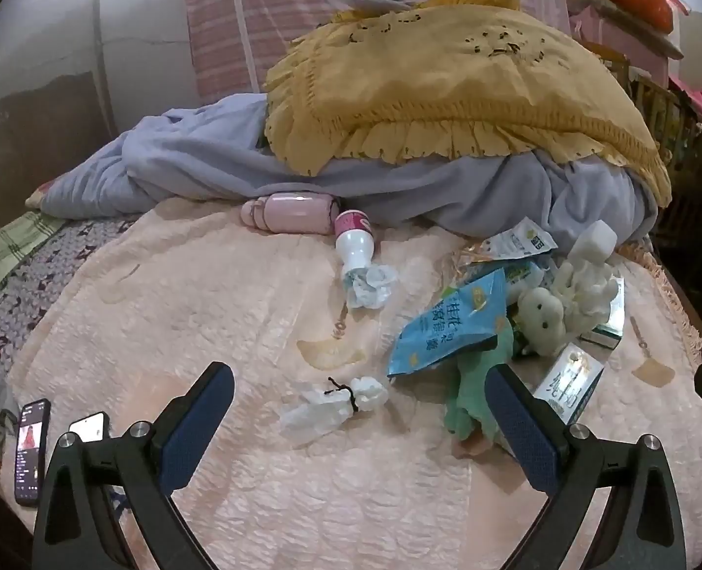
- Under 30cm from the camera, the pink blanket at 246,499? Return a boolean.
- true
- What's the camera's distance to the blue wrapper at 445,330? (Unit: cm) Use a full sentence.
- The blue wrapper at 445,330 appears at a camera distance of 25.2cm.
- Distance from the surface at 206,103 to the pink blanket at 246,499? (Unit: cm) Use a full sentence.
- In the real scene, the pink blanket at 246,499 and the surface at 206,103 are separated by 161.5cm, point to point.
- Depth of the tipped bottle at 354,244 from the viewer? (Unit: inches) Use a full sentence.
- The distance between the lens and the tipped bottle at 354,244 is 14.3in.
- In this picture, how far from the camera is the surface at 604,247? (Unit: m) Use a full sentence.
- The surface at 604,247 appears at a camera distance of 0.215m.
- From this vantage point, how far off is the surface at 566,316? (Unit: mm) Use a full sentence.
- In camera coordinates, the surface at 566,316 has a depth of 232mm.
